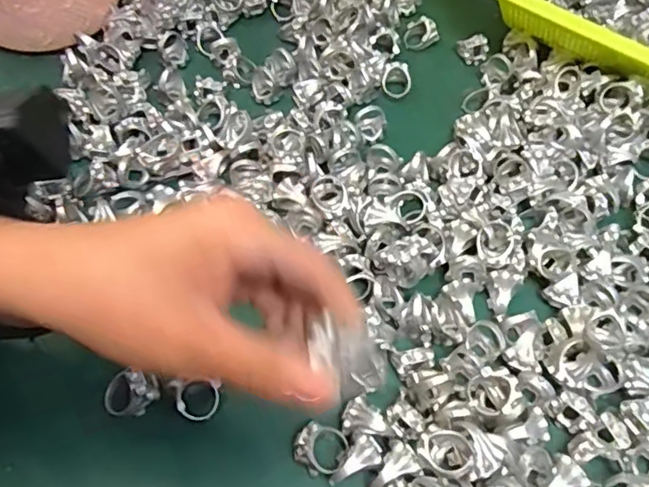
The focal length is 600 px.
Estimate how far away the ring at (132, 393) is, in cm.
29.5
